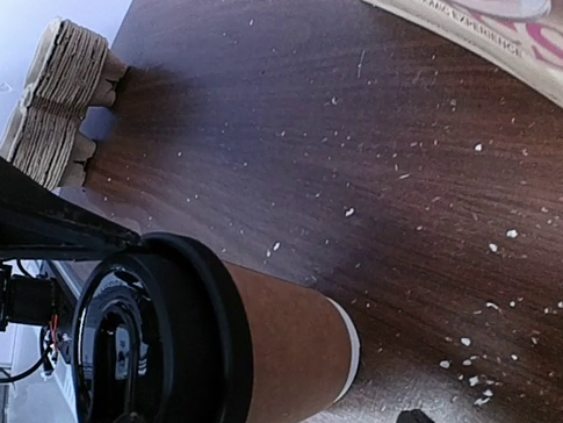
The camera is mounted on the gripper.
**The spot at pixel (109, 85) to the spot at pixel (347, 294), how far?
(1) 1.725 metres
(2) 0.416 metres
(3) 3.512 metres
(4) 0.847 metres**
2

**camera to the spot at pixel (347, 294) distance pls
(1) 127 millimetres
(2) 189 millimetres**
2

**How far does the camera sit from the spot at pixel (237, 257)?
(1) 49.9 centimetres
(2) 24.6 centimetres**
2

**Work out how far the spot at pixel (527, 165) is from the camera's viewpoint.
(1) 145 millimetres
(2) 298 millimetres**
1

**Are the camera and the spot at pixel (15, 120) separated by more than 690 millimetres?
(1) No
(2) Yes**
1

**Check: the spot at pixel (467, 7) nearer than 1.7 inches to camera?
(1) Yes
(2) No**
2

